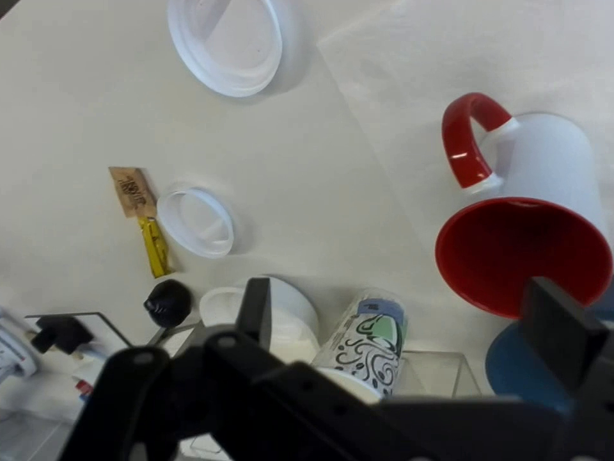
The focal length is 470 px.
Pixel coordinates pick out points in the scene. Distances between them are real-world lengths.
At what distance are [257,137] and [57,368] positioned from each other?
38.16 inches

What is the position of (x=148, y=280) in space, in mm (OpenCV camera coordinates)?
(-230, 72, 684)

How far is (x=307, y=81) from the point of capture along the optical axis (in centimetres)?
35.9

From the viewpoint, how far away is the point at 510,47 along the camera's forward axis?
0.285 m

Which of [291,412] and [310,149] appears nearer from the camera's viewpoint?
[291,412]

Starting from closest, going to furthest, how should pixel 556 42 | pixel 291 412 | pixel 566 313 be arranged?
1. pixel 291 412
2. pixel 566 313
3. pixel 556 42

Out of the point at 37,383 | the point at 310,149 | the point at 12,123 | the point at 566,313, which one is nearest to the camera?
the point at 566,313

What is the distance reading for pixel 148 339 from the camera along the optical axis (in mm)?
830

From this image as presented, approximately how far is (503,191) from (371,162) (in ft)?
0.528

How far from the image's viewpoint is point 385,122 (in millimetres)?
354

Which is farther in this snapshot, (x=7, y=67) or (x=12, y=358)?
(x=12, y=358)

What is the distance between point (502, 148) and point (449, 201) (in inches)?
3.74

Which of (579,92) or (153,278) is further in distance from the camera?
(153,278)

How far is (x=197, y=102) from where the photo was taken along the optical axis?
1.374 ft

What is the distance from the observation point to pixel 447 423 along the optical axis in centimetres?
8.9

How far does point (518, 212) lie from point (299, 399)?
0.275 metres

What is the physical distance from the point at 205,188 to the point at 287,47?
7.73 inches

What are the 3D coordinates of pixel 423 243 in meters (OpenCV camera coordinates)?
(0.105, 0.012, 0.419)

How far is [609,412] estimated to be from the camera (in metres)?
0.083

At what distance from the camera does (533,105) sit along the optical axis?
0.302m

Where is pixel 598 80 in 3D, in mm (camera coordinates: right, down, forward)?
(173, -89, 277)

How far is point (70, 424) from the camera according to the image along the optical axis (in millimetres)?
969
